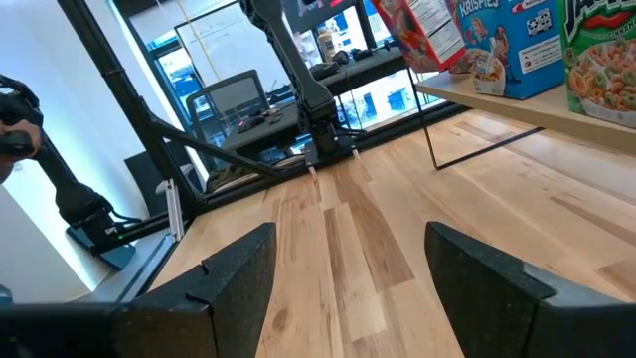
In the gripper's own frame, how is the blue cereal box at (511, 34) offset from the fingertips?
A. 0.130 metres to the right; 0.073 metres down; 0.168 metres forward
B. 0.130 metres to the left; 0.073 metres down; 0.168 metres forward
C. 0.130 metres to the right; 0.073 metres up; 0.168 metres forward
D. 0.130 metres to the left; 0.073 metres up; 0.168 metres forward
C. 0.130 metres to the right; 0.073 metres up; 0.168 metres forward
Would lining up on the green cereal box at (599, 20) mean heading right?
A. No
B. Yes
B. Yes
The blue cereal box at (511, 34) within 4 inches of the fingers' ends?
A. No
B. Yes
A. No
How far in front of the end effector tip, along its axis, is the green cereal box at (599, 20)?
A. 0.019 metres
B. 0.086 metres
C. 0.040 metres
B. 0.086 metres
